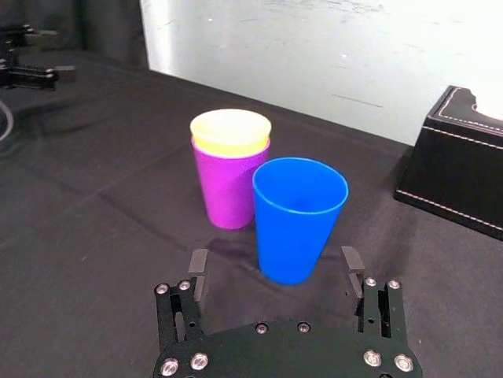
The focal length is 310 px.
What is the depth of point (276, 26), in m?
0.745
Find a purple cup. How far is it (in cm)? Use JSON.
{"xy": [224, 176], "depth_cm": 23.8}
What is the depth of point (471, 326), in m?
0.217
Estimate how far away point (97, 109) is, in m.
0.489
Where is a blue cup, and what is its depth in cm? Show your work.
Pixel: (301, 193)
Edges: (261, 270), (312, 160)
Apparent size = sqrt((312 - 261)**2 + (270 - 160)**2) = 121 px
Real size ~ 9.3 cm
Depth = focal length * real size / apparent size = 310 * 9.3 / 121 = 23.8 cm
